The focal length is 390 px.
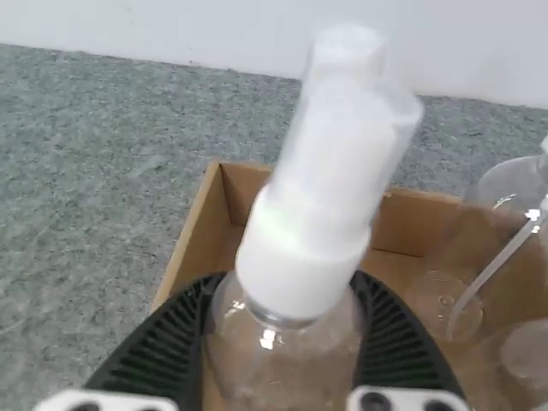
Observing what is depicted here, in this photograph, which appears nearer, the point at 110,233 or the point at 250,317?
the point at 250,317

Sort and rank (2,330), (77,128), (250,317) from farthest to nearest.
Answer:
(77,128), (2,330), (250,317)

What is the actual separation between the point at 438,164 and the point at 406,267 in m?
0.08

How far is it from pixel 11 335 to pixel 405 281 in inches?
7.72

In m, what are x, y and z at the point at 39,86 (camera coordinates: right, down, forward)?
(-0.175, -0.087, 0.280)

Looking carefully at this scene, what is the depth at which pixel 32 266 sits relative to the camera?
0.20 meters

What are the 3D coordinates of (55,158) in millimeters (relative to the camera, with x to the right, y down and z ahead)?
(-142, -29, 242)

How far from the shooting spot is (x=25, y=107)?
26.7 centimetres

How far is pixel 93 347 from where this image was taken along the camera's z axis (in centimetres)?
17.8

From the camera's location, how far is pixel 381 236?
8.28 inches

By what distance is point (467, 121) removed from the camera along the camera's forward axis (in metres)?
0.28

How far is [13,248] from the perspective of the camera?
0.672 feet

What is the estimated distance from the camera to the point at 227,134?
264 millimetres

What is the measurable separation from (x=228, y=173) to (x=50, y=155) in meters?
0.13

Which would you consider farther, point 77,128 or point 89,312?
point 77,128

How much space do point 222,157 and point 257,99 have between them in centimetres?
6.3

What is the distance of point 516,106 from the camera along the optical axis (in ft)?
0.98

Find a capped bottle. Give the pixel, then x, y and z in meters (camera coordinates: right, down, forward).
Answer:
[282,354], at (0.000, 0.036, 0.094)

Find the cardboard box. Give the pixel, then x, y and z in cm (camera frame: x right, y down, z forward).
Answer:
[194,232], at (-3.8, 1.2, 16.9)
